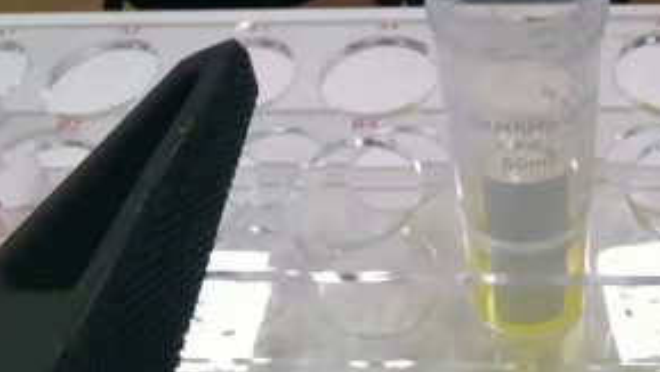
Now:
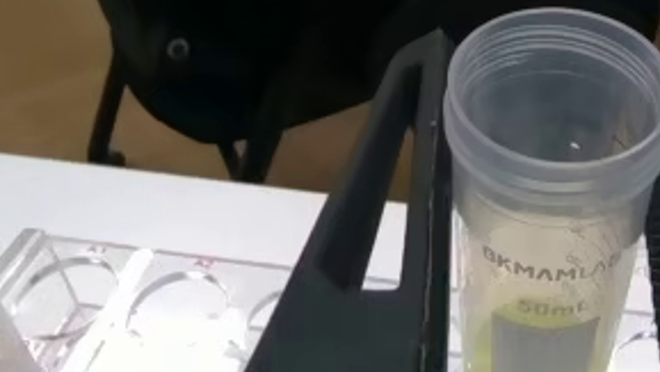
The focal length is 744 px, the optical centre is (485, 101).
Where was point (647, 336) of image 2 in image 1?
[656, 91]
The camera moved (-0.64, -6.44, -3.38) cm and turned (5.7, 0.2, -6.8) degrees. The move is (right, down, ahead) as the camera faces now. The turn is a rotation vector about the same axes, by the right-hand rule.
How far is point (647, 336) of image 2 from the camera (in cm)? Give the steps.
In image 1: (656, 91)
Lens distortion: small
With the camera's turn undone = (656, 91) rotated by (-5.7, -0.2, 6.8) degrees = (650, 185)
Parallax in y = 185 - 336 = -151 px
Pixels from centre = 185 - 101 = 84 px
Depth = (focal length × move down - pixels from centre × move ahead) / parallax = (744 × (-6.44) - 84 × (-3.38)) / (-151) = (-4791.36 - (-283.92)) / (-151) = -4507.44 / (-151) = 29.9 cm
